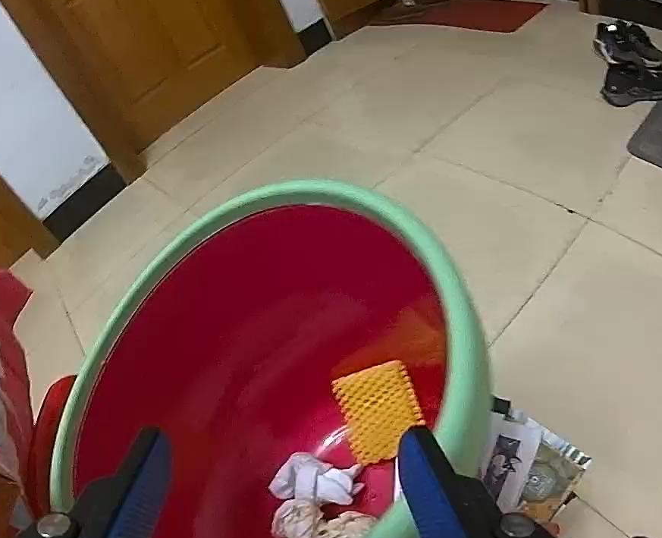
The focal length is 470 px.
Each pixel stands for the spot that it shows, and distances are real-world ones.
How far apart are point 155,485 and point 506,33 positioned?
6.471 ft

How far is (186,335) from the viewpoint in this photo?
32.2 centimetres

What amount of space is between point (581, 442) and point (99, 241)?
4.999 feet

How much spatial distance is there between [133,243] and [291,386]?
45.84 inches

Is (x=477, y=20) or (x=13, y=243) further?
(x=477, y=20)

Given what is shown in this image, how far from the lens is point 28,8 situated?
3.854ft

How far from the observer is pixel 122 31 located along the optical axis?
1622 mm

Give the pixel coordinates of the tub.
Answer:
[159, 290]

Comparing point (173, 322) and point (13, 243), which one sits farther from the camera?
point (13, 243)

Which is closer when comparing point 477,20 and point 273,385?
point 273,385

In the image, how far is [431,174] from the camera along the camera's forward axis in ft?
3.704

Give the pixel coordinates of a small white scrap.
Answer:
[315, 479]

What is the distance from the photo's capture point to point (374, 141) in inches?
51.85

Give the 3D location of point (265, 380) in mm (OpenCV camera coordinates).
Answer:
(-54, 93, 380)

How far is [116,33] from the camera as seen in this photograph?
5.273 ft

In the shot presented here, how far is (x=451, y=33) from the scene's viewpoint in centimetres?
173.5

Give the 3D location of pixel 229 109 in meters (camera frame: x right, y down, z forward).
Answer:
(-0.411, -0.677, 1.849)

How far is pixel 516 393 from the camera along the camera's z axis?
2.261 ft

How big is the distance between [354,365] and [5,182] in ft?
5.216
